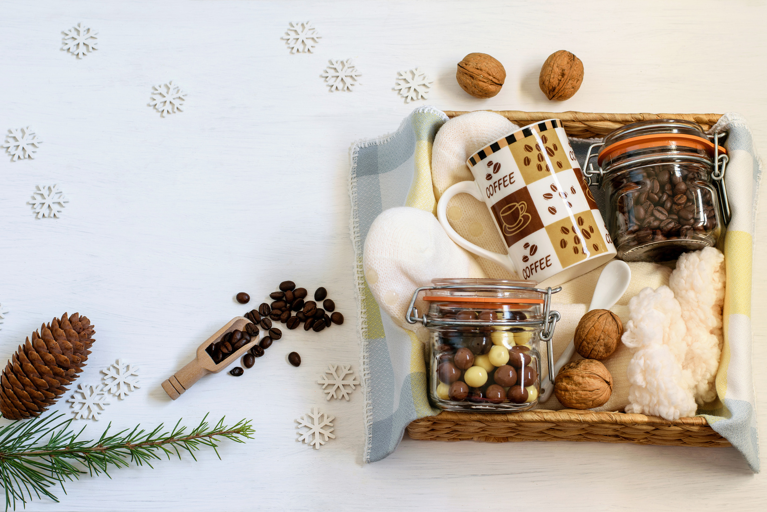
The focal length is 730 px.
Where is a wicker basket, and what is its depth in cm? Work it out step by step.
Position in the image: (573, 417)
Edges: (559, 440), (607, 115)
Size in the image = √((607 - 559)² + (440 - 115)²) = 329 px
Physical size ≈ 24.0 cm
Distance from the camera = focal length · physical size / size in the image = 730 · 24.0 / 329 = 53.3 cm
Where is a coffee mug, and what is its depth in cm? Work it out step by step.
Position in the image: (536, 205)
Edges: (495, 142), (580, 274)
Size in the image = √((580 - 495)² + (274 - 142)²) = 157 px
Physical size ≈ 11.5 cm
Distance from the camera = focal length · physical size / size in the image = 730 · 11.5 / 157 = 53.5 cm
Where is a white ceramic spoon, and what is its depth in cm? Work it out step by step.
Position in the image: (600, 301)
Edges: (538, 402), (624, 262)
Size in the image = √((624 - 538)² + (402 - 262)²) = 164 px
Physical size ≈ 12.5 cm
Distance from the camera = focal length · physical size / size in the image = 730 · 12.5 / 164 = 55.6 cm
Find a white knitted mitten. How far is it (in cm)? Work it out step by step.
Position in the image: (456, 170)
Edges: (461, 115), (488, 276)
Size in the image = √((488 - 461)² + (276 - 115)²) = 163 px
Physical size ≈ 12.7 cm
Distance from the camera = focal length · physical size / size in the image = 730 · 12.7 / 163 = 56.9 cm
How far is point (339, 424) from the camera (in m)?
0.578
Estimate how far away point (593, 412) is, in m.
0.513
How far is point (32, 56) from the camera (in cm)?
67.3
